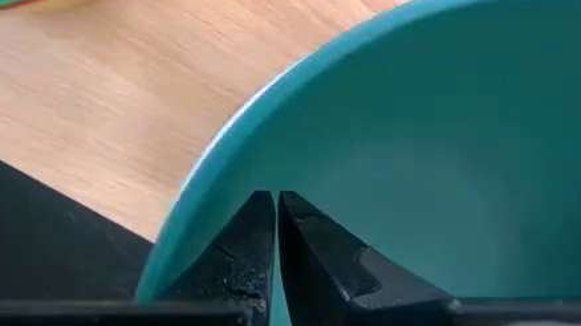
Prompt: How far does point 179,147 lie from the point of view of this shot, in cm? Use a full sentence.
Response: Seen from the camera, point 179,147 lies at a depth of 19.4 centimeters.

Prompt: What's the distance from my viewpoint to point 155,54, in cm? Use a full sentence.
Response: From the viewpoint of this photo, point 155,54 is 18.8 centimeters away.

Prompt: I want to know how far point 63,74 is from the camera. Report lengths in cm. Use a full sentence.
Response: Seen from the camera, point 63,74 lies at a depth of 18.4 centimeters.

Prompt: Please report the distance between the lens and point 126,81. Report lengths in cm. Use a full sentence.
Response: The estimated depth of point 126,81 from the camera is 18.8 centimeters.

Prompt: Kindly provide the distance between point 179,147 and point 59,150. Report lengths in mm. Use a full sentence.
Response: Between point 179,147 and point 59,150, the distance is 56 millimeters.

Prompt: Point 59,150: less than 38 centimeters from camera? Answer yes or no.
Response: Yes.

